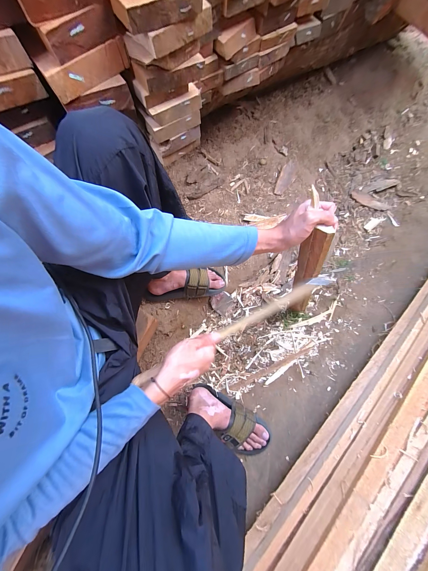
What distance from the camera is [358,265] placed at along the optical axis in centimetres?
84.6

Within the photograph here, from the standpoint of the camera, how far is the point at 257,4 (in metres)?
0.512

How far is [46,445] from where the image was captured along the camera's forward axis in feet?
0.894

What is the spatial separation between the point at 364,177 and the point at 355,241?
30.8cm

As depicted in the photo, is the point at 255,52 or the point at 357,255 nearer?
the point at 255,52

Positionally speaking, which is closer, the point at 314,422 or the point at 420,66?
the point at 314,422

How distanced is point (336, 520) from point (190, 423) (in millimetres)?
327

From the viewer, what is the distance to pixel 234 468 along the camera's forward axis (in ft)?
1.687

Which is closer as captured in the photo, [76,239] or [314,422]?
[76,239]

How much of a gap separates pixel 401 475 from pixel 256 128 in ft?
3.660

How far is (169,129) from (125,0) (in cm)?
18.9

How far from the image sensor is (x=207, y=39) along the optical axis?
1.736 feet

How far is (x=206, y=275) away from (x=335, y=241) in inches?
22.23

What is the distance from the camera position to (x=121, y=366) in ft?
1.415

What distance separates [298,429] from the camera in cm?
61.5

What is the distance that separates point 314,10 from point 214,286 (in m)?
0.837

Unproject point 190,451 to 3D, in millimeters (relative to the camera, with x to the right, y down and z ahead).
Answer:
(-51, 353, 463)

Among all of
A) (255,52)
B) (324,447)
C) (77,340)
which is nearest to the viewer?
(77,340)

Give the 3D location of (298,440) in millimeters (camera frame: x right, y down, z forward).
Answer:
(235, 432, 606)

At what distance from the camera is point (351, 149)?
3.189ft

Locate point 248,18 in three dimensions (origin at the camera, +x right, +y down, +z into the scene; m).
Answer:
(0.085, -0.655, 0.534)

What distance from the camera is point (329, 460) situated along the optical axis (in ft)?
1.568

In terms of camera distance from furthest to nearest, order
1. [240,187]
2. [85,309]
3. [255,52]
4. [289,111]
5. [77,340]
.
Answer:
[289,111], [240,187], [255,52], [85,309], [77,340]
